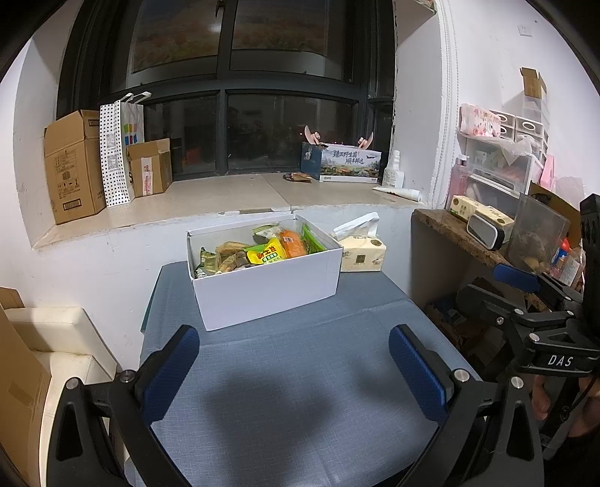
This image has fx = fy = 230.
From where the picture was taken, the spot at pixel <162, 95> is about 69.6 cm away.
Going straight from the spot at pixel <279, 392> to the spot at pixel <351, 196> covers 63.9 cm.
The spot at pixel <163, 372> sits 7.4 cm from the camera.
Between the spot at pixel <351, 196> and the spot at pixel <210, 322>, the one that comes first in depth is the spot at pixel <210, 322>.
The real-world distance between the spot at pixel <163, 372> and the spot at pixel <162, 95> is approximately 112.5 cm.
